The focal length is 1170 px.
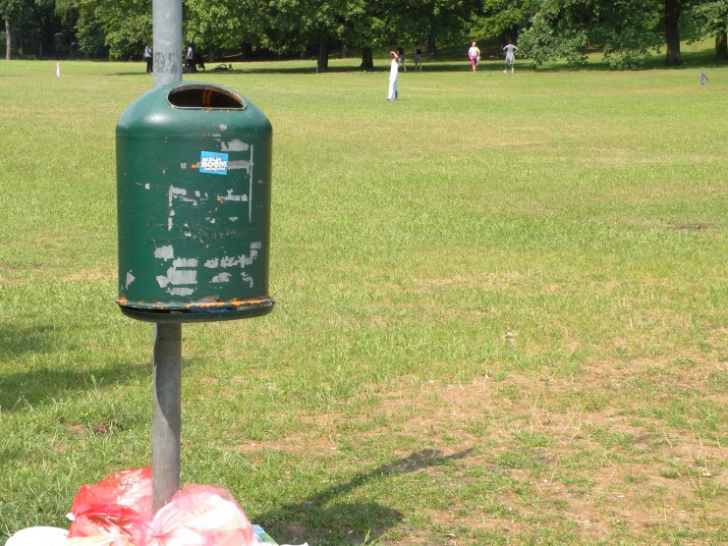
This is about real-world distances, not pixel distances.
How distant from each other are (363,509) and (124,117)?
2.16 m

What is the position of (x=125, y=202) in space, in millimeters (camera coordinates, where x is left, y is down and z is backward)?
(840, -247, -4098)

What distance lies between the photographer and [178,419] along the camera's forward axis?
14.4 ft

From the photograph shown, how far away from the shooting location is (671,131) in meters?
28.1

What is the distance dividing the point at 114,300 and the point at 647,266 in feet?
17.1

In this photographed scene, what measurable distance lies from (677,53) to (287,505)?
58.0 m

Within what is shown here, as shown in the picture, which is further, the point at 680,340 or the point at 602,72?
the point at 602,72

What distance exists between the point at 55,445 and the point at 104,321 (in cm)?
315

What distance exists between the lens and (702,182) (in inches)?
737

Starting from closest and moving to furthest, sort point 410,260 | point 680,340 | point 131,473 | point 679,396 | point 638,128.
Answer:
point 131,473
point 679,396
point 680,340
point 410,260
point 638,128

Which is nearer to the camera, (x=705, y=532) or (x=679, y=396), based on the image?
(x=705, y=532)

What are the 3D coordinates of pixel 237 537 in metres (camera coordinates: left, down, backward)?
(0.47, 0.98, -4.29)

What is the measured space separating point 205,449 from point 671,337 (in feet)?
13.6

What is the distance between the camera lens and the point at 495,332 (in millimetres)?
8848

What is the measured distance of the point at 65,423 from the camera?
6.46 metres

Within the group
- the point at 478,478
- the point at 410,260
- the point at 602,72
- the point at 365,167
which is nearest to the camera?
the point at 478,478

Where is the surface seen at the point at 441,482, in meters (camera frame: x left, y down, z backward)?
(-0.38, 1.02, -5.69)

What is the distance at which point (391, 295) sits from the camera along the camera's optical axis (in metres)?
10.3

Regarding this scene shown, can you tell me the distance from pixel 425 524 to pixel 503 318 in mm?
4357

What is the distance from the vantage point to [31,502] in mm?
5131

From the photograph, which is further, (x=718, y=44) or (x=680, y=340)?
(x=718, y=44)

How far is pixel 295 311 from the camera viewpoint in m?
9.51

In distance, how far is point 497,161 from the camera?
21855 mm
